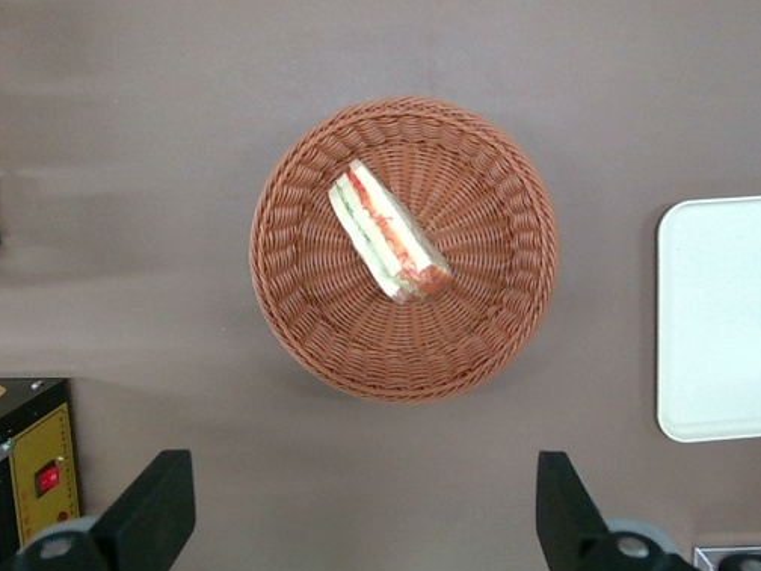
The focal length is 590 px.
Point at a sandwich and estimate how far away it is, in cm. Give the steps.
Pixel: (387, 231)
Opposite edges: (360, 252), (409, 214)
Apparent span = √((409 − 360)² + (252 − 214)²) = 62 px
Physical span ≈ 5.6 cm
Distance from the camera = focal length × physical span ÷ apparent span = 590 × 5.6 ÷ 62 = 53.3 cm
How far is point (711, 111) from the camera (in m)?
0.596
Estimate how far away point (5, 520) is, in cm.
51.7
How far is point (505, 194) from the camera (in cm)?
57.8
